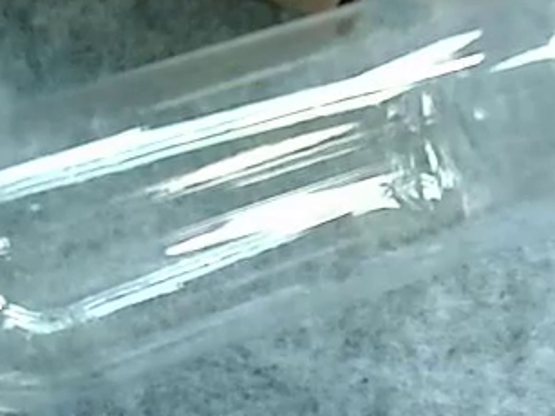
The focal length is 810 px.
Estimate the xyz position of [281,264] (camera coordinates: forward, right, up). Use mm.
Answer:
(139, 1, -10)

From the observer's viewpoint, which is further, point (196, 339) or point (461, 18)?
point (461, 18)

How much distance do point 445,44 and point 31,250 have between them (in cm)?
8.2

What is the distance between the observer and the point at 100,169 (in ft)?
0.433

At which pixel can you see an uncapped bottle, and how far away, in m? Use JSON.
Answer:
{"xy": [196, 203], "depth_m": 0.135}

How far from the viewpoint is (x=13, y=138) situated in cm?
13.0

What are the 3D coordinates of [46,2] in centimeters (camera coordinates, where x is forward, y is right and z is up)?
(14.1, -4.0, 3.5)

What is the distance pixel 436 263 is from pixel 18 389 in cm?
7.4

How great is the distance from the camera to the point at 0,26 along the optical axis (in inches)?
5.44

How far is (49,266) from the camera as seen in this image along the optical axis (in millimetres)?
123

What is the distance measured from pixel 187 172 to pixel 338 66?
3.4 centimetres

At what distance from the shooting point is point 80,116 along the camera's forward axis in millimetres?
136

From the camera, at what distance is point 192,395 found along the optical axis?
0.430 ft

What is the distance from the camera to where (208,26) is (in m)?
0.145

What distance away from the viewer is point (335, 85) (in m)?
0.146
